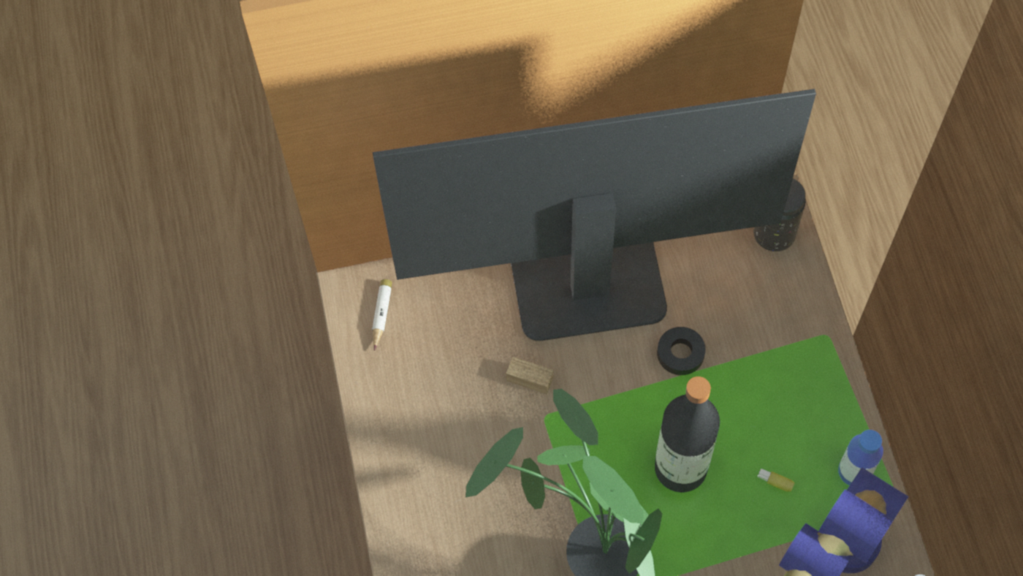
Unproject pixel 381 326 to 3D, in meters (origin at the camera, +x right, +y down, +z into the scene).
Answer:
(-0.193, 0.057, 2.398)

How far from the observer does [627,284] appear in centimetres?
242.5

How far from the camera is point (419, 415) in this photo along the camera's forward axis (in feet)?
7.71

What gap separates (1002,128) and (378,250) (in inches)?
40.84

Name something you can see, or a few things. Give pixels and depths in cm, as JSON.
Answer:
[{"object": "plug", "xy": [777, 480], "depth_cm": 228.3}]

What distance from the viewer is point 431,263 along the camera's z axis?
2294 mm

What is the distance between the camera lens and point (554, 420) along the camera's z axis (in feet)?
7.69

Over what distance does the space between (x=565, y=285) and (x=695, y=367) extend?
23.4 centimetres

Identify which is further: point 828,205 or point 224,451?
point 828,205

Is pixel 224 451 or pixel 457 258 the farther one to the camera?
pixel 224 451

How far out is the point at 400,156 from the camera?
6.624 ft

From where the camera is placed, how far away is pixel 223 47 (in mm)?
3738

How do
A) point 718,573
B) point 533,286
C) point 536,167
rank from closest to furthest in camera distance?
point 536,167, point 718,573, point 533,286

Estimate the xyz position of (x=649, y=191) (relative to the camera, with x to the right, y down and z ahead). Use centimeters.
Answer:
(18.9, -13.1, 220.3)

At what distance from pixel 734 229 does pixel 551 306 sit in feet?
0.97

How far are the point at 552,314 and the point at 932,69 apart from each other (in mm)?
1642

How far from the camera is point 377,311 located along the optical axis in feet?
7.90

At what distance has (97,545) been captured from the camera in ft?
10.58
